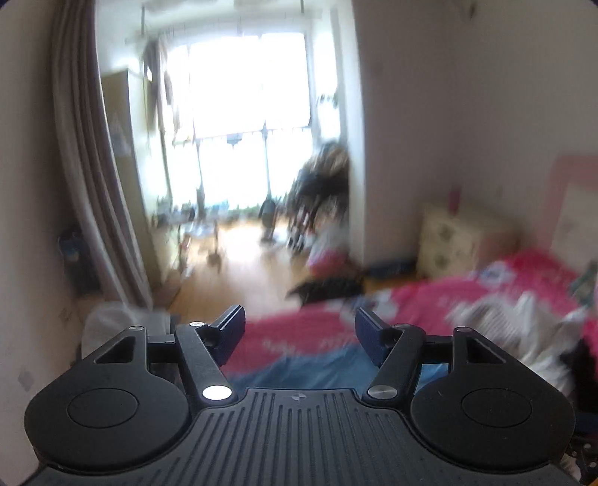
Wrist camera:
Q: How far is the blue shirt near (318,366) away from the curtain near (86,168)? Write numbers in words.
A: one thousand four hundred eighty-eight millimetres
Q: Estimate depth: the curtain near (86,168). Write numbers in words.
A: one thousand one hundred forty-five millimetres
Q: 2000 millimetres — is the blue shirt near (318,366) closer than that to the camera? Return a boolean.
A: true
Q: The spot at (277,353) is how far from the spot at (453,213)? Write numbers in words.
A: one thousand two hundred eighty-three millimetres
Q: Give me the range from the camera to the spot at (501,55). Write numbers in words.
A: one thousand twenty-six millimetres
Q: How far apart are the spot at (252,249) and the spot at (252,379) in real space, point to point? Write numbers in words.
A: one thousand nine hundred twenty millimetres
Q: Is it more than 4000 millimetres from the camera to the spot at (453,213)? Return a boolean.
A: false
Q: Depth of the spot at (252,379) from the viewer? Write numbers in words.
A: six hundred thirty millimetres
